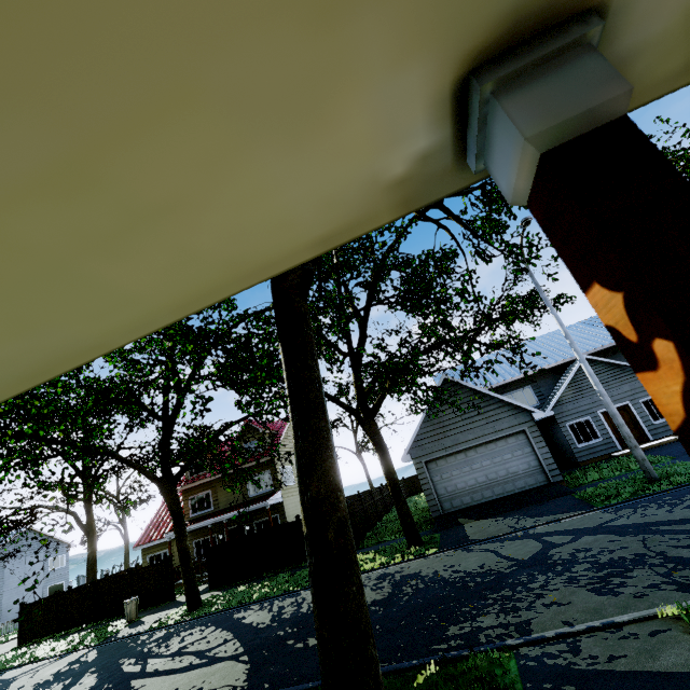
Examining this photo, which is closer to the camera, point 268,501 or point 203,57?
point 203,57

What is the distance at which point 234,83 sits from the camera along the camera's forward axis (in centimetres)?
51

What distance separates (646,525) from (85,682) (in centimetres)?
1593

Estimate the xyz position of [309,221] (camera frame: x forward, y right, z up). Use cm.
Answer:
(81, -8, 29)

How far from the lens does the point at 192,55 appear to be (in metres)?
0.47

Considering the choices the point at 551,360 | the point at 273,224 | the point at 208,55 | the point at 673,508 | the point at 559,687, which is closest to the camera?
the point at 208,55

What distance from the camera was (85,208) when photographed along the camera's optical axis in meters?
0.62

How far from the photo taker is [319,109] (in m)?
0.58

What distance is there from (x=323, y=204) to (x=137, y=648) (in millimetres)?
17298

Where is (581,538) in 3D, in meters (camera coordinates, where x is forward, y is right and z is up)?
(8.87, 6.08, -4.97)

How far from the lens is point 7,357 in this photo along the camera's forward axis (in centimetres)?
94

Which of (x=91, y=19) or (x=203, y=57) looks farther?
(x=203, y=57)

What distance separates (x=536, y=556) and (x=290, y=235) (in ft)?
35.2

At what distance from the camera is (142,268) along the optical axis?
2.59 feet

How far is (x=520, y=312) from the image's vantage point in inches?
691

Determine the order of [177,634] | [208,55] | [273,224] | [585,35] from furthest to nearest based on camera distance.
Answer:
1. [177,634]
2. [273,224]
3. [585,35]
4. [208,55]

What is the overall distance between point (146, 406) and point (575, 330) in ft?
99.8

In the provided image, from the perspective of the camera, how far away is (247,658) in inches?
318

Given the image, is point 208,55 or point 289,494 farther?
point 289,494

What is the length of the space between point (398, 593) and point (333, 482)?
6.36 metres

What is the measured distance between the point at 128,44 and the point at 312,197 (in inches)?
14.7

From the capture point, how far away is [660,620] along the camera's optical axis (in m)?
4.77

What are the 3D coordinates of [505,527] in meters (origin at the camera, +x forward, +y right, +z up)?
(12.27, 5.70, -6.50)
